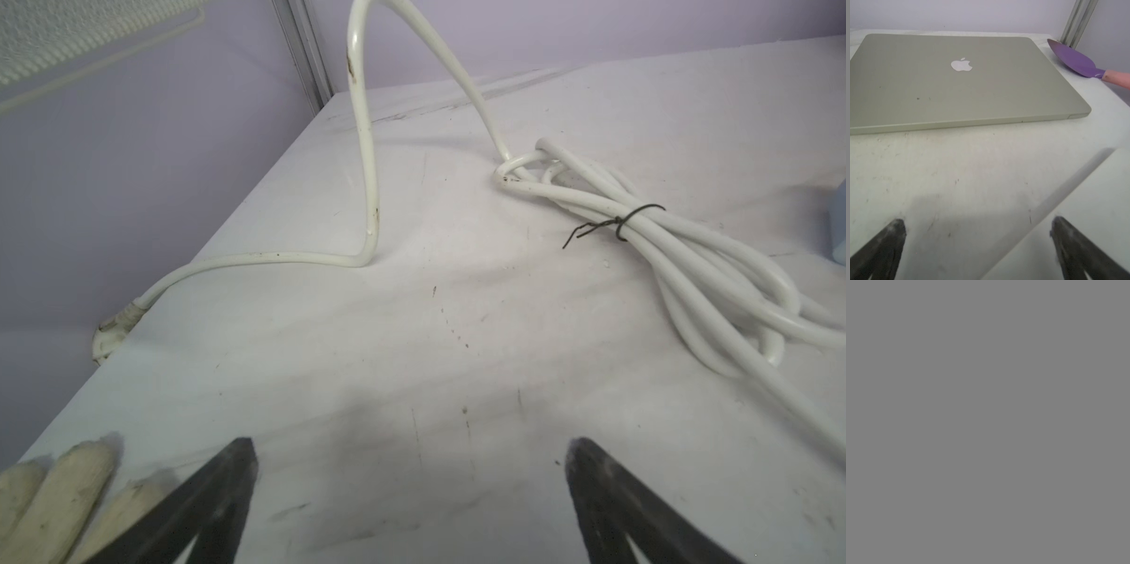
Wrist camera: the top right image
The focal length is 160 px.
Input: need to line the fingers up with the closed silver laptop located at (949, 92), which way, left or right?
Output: Easy: left.
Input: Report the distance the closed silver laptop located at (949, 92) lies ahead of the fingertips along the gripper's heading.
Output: Roughly 5.3 inches.
